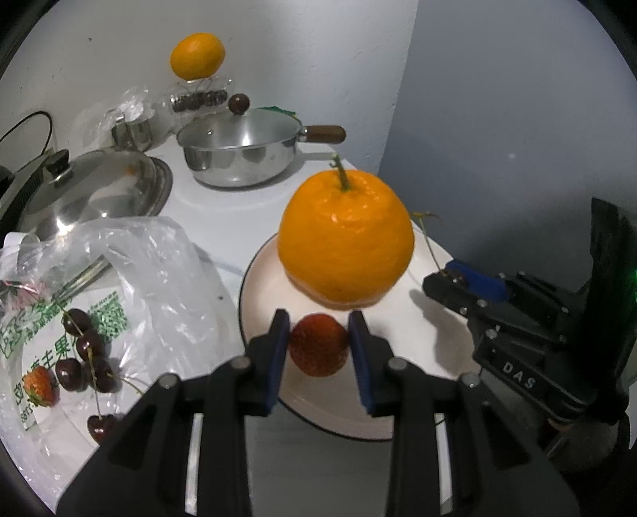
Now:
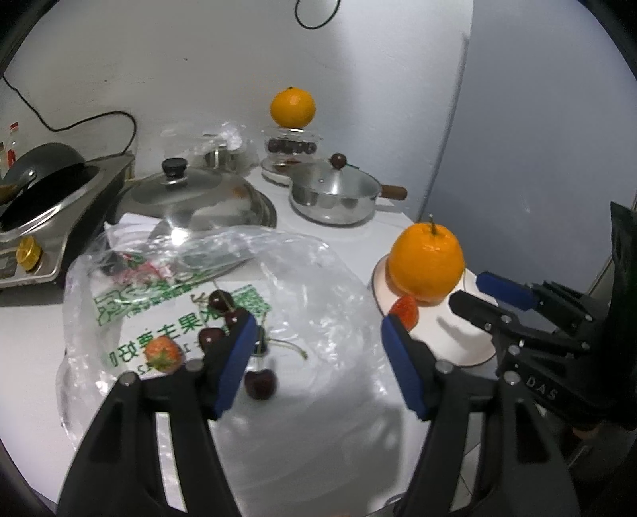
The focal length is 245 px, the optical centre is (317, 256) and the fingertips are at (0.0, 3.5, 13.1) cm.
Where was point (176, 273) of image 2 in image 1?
[49, 290]
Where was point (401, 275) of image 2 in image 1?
[288, 268]
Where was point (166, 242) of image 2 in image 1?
[32, 259]
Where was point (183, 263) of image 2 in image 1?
[49, 278]
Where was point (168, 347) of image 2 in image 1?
[35, 384]
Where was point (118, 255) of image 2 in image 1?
[3, 282]
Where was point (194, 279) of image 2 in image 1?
[65, 293]
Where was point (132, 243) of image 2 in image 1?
[8, 268]
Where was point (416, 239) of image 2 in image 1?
[305, 204]
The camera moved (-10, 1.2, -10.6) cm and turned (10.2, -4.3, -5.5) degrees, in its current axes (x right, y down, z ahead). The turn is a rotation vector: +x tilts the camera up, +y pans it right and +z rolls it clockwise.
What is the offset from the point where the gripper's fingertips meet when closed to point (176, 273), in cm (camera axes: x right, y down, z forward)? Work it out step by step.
Same point in image 1: (49, 290)
Lens distortion: too large to triangulate
Depth by eye ≈ 24.0 cm
Right of the camera ≈ -15.8 cm
Down from the camera ≈ 1.9 cm
From the fingertips = (right, down, depth) - fingertips = (-15.8, 1.9, 24.0) - (0.0, 3.5, 13.1) = (-15.8, -1.6, 10.9) cm
Would the fingertips close on that exact spot? no
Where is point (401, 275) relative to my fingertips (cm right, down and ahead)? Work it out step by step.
Same point in image 1: (288, 268)
Lens distortion: small
Corrected for the turn = (288, 268) rotated by (-10.2, 4.3, 5.5) degrees = (303, 310)
Parallax in x = 303 - 401 = -98 px
Pixels from centre = 303 - 317 = -14 px
Depth = (focal length * move right - pixels from centre * move ahead) / parallax = (245 * (-10) - (-14) * (-10.6)) / (-98) = (-2450 - 148.4) / (-98) = -2598.4 / (-98) = 26.5 cm
Right of the camera ≈ 9.5 cm
Down from the camera ≈ 2.2 cm
From the fingertips = (right, down, depth) - fingertips = (9.5, 2.2, 26.5) - (0.0, 3.5, 13.1) = (9.5, -1.3, 13.4) cm
Would the fingertips close on that exact spot? no
